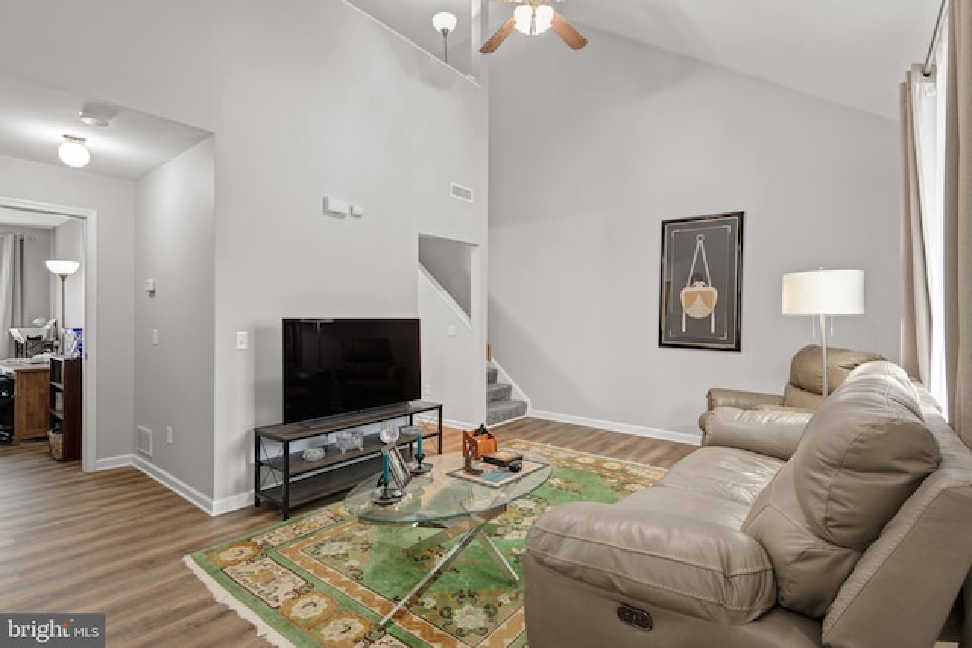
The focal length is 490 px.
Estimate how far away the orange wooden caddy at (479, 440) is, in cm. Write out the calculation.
Opposite edges: (462, 442), (497, 442)
Physical span ≈ 18.4 cm
Span in the image = 497 − 462 = 35 px
Distance = focal length × physical span ÷ span in the image = 490 × 18.4 ÷ 35 = 257.6 cm
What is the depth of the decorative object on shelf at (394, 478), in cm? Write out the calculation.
Opposite edges: (397, 445), (384, 505)
Physical span ≈ 28.6 cm
Span in the image = √((397 − 384)² + (505 − 445)²) = 61 px
Distance = focal length × physical span ÷ span in the image = 490 × 28.6 ÷ 61 = 229.7 cm
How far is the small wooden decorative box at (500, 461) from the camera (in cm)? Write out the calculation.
Opposite edges: (482, 457), (522, 464)
Physical span ≈ 21.4 cm
Span in the image = √((522 − 482)² + (464 − 457)²) = 41 px
Distance = focal length × physical span ÷ span in the image = 490 × 21.4 ÷ 41 = 255.8 cm
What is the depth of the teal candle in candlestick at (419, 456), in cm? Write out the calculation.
Opposite edges: (419, 430), (413, 475)
Physical span ≈ 23.2 cm
Span in the image = √((419 − 413)² + (475 − 430)²) = 45 px
Distance = focal length × physical span ÷ span in the image = 490 × 23.2 ÷ 45 = 252.6 cm
